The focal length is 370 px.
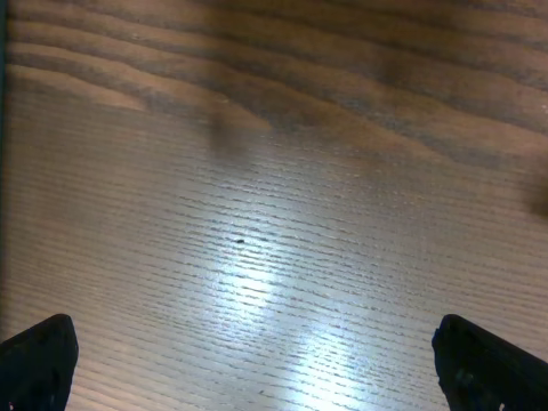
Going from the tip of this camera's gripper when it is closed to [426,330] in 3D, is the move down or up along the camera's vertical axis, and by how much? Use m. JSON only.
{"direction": "down", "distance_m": 0.027}

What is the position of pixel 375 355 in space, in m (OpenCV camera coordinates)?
(0.051, 0.076, 0.190)

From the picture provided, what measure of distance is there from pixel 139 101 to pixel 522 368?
0.549 ft

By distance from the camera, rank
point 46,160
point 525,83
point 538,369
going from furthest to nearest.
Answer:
point 46,160, point 525,83, point 538,369

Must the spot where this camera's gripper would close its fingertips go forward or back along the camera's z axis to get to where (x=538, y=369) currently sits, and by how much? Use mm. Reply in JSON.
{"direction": "back", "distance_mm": 24}

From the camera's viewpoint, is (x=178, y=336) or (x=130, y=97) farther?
(x=178, y=336)

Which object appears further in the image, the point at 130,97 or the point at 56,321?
the point at 130,97

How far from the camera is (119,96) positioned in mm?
170

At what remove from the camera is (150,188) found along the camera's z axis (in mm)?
179

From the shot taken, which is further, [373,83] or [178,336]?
[178,336]

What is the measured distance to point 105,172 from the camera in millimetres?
180

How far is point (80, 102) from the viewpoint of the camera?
0.172 metres

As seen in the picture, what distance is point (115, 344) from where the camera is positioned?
20.2 cm

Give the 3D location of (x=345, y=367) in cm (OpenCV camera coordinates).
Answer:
(3.7, 8.3, 19.3)

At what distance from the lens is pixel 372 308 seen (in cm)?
18.4

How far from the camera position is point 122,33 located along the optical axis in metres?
0.164

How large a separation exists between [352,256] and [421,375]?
73mm

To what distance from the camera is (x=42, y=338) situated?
0.081 metres

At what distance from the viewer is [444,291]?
17.9 cm

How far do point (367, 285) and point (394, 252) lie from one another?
2.1 cm

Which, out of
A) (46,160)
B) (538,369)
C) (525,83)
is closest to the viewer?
(538,369)

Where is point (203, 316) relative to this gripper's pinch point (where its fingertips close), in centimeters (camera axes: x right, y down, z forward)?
(-3.0, 2.5, 9.8)

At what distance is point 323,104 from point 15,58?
0.149 meters

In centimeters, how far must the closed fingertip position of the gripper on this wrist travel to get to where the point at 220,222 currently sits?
9.1

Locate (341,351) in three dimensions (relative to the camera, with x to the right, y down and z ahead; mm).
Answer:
(34, 74, 191)

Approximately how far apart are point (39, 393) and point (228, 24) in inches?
5.85

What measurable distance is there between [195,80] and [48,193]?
9.8 cm
